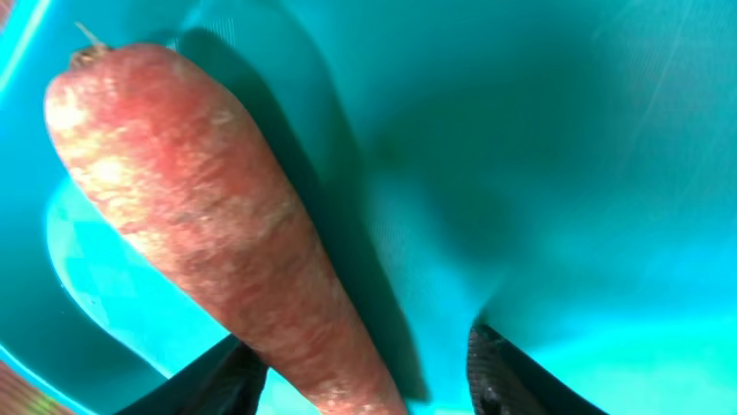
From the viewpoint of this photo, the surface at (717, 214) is 0.07 m away.
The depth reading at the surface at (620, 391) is 0.10 m.
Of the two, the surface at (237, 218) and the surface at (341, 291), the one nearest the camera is the surface at (237, 218).
